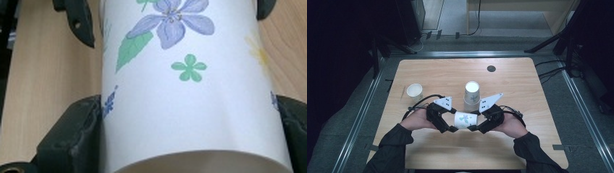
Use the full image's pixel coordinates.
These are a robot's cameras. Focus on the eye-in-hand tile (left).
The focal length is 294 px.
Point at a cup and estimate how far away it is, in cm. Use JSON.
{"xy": [194, 107], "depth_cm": 7.3}
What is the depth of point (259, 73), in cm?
8.6
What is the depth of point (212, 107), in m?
0.073
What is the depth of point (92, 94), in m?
0.252
